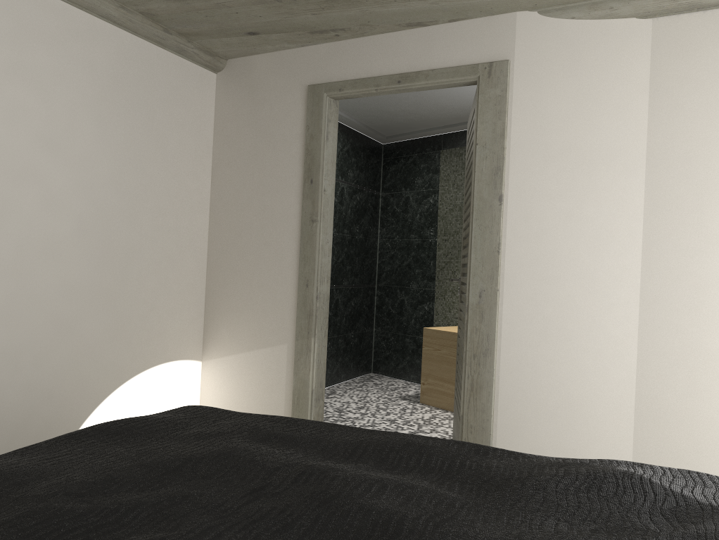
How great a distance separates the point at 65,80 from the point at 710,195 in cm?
358

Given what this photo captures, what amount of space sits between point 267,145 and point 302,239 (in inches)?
30.1

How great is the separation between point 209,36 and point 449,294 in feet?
11.5

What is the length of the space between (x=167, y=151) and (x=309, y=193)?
1033mm

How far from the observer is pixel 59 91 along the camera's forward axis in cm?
372

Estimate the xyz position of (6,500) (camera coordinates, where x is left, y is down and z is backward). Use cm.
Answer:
(70, 47, -137)

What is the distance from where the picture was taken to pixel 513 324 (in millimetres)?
3387

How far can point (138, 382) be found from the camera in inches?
171

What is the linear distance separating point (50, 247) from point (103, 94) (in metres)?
0.98

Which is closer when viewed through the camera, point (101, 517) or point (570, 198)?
point (101, 517)

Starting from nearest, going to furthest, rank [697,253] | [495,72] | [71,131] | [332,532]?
[332,532], [697,253], [495,72], [71,131]

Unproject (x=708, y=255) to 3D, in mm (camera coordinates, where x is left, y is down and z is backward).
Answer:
(-1752, -74, -2888)

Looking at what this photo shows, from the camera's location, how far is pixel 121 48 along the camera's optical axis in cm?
408

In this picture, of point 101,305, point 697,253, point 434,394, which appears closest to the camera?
point 697,253

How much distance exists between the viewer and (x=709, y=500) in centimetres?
136

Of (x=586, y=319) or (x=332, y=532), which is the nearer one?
(x=332, y=532)

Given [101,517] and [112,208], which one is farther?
[112,208]

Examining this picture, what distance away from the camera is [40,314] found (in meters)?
3.69

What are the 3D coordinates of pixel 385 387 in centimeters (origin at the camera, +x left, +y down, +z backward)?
(-29, 127, -667)

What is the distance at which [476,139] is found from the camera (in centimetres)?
353

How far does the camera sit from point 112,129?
405cm

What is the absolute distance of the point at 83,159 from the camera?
153 inches

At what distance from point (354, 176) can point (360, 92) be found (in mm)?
2899
